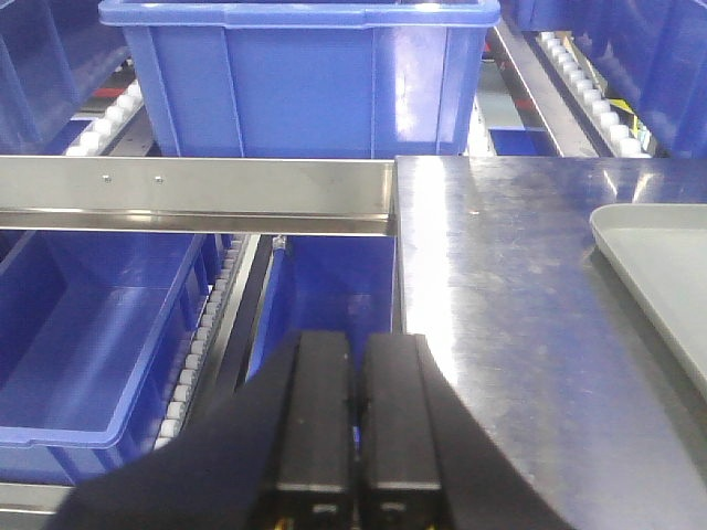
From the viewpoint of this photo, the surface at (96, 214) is 61.2cm away.
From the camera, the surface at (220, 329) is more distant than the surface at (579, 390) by 85.3cm.
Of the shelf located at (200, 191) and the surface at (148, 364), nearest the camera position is the shelf located at (200, 191).
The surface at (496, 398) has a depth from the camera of 27.1cm.
